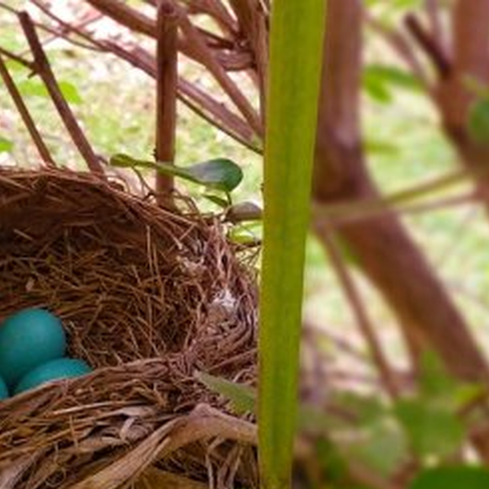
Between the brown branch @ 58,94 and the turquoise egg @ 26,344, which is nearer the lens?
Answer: brown branch
